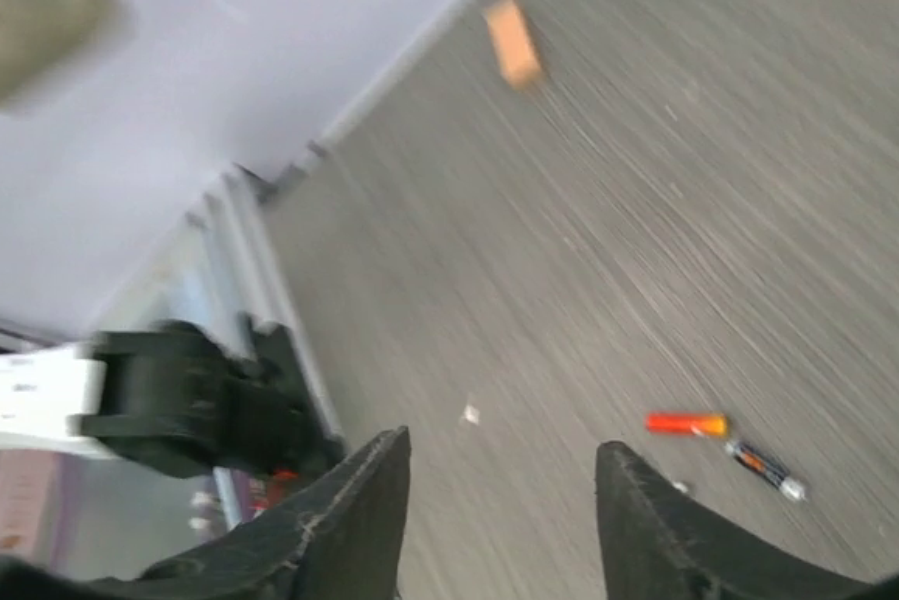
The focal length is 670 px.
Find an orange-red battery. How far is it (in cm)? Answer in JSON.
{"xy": [676, 423], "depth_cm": 35.3}
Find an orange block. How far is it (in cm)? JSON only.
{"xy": [516, 50], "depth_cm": 48.5}
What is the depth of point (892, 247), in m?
0.328
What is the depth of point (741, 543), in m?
0.087
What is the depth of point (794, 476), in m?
0.324
